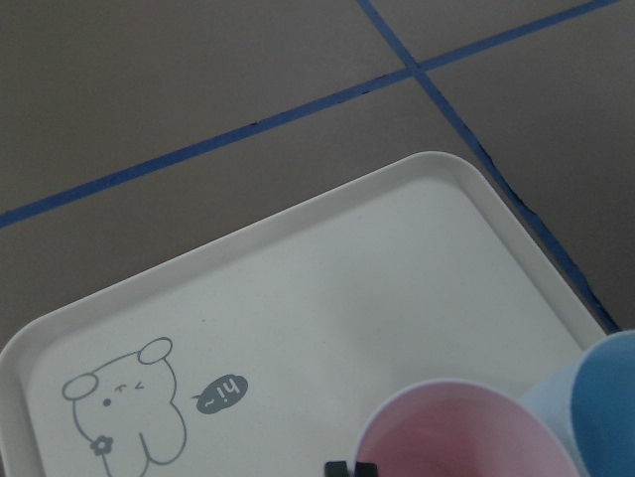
Prompt: Where in the image do you see a speech bubble, and how far from the camera (in metres)?
Response: column 220, row 393, 0.248 m

Prompt: The point at column 598, row 233 — depth? Answer in metres. Digits only.
Response: 0.303

Prompt: Say the depth of the tray @ column 298, row 257. Answer in metres. Digits only.
Response: 0.284

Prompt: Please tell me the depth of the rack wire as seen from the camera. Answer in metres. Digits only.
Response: Not in this picture

